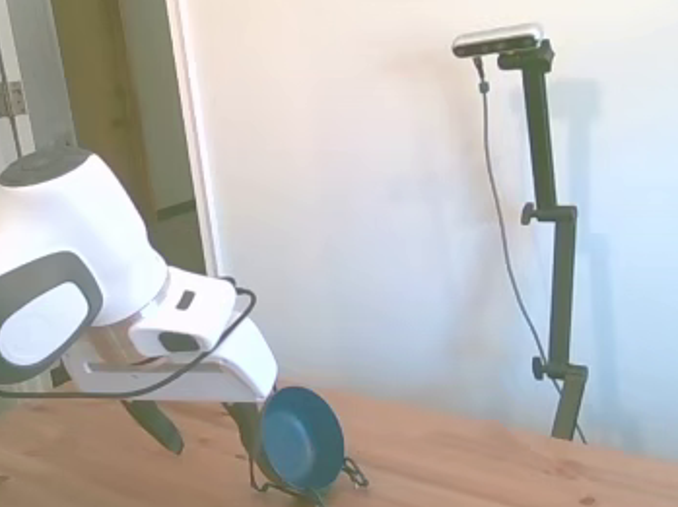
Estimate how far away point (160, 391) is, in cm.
68.8
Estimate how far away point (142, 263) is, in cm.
59.9
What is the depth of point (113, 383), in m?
0.704
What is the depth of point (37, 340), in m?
0.538
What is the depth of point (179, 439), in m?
0.773
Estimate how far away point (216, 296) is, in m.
0.621
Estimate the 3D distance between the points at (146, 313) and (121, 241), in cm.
6.6
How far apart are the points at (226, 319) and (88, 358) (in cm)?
15.2
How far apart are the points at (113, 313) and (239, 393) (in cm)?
13.3
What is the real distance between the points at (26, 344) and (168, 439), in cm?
26.2
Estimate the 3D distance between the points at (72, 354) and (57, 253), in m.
0.175
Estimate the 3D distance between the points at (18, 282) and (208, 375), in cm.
19.4
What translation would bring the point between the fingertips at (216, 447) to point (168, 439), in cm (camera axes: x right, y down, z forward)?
-4.8, -0.8, -0.2
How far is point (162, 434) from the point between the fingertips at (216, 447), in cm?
5.6
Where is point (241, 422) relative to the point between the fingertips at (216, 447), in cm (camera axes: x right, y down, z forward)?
2.6, -3.8, -6.3
